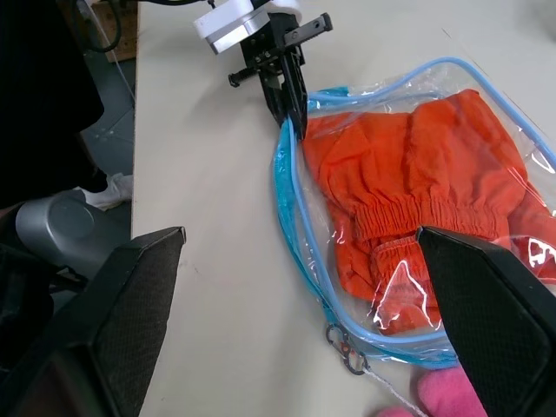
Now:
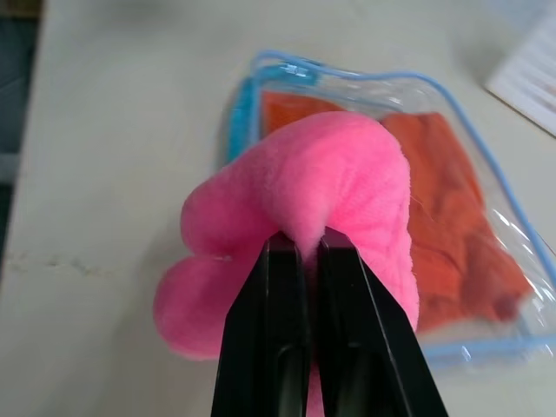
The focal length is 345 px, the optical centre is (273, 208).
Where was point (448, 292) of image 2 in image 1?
hidden
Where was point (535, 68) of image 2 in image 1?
out of view
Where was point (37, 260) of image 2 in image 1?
hidden
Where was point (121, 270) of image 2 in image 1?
[205, 261]
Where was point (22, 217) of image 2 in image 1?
[139, 228]
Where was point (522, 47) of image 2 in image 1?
out of view
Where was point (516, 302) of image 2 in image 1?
out of view
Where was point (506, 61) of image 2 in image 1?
out of view
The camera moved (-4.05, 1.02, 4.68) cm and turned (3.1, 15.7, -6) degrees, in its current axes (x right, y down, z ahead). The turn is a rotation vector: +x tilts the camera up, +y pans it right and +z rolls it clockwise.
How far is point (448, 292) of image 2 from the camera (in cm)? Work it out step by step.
Same point in image 1: hidden, so can't triangulate
Depth ~ 21.6 cm
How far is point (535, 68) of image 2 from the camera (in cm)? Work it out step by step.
Same point in image 1: out of view, so can't triangulate
Depth ~ 41.9 cm
